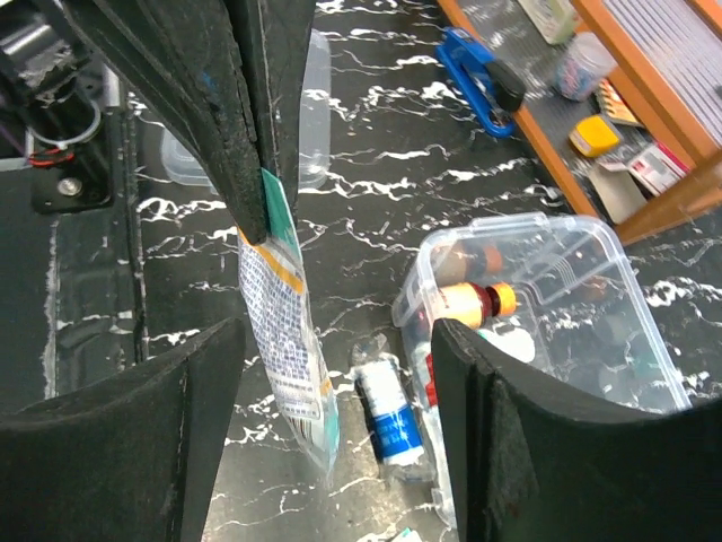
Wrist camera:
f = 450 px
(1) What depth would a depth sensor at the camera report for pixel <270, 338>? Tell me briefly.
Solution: Roughly 5.2 inches from the viewpoint.
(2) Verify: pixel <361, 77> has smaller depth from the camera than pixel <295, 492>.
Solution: No.
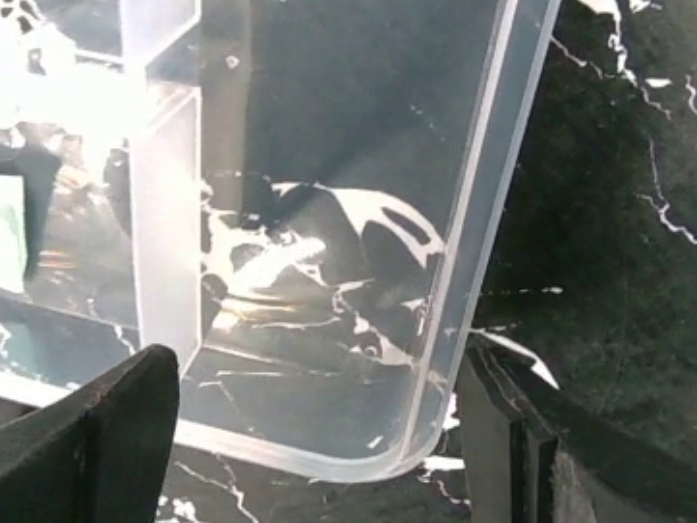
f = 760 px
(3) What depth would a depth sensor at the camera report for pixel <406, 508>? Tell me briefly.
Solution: Roughly 7.9 inches from the viewpoint.
